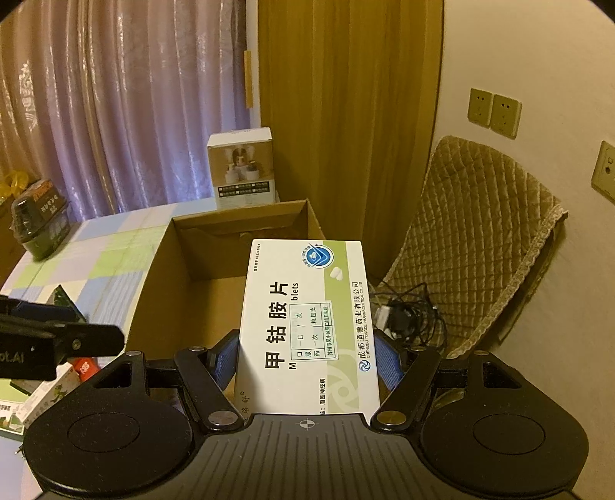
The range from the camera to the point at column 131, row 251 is 554mm.
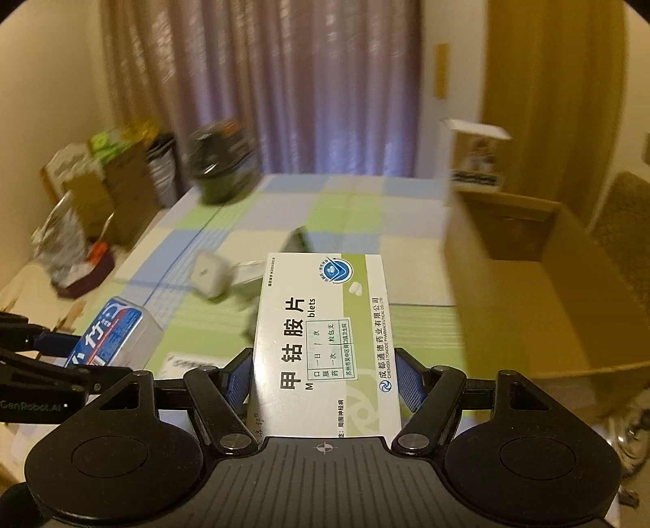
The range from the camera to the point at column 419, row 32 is 1031mm.
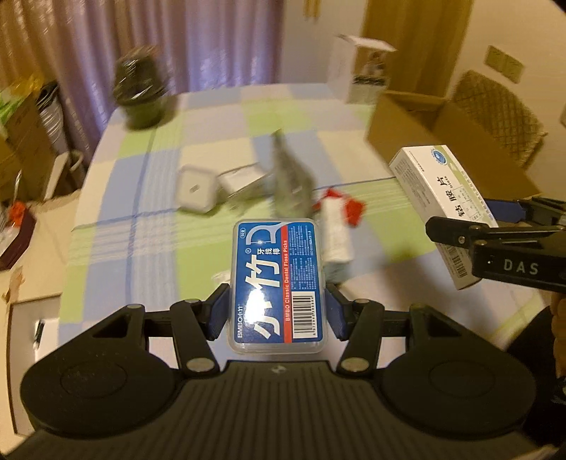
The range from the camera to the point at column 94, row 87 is 1090mm.
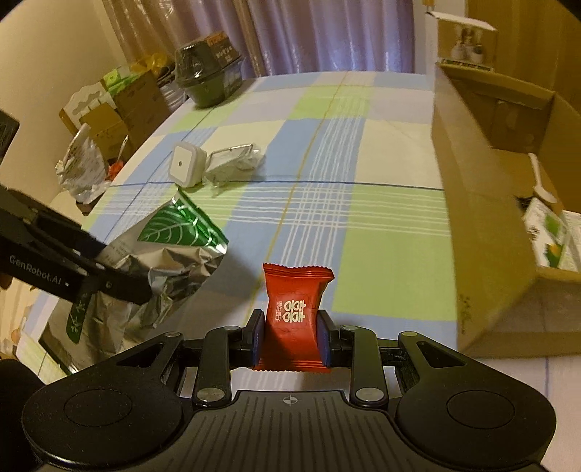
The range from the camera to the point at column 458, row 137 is 210mm.
